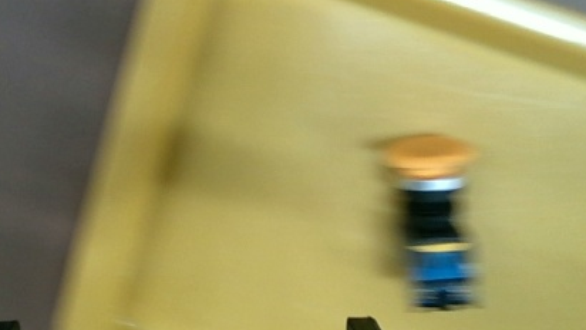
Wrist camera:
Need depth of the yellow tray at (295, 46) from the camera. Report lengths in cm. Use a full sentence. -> Along the camera's viewing axis, the yellow tray at (295, 46) is 27.3 centimetres out.
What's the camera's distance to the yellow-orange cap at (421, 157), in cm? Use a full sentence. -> From where the picture was taken, the yellow-orange cap at (421, 157) is about 26.1 centimetres away.
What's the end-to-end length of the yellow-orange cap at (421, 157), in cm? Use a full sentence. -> The longest side of the yellow-orange cap at (421, 157) is approximately 4.6 centimetres.
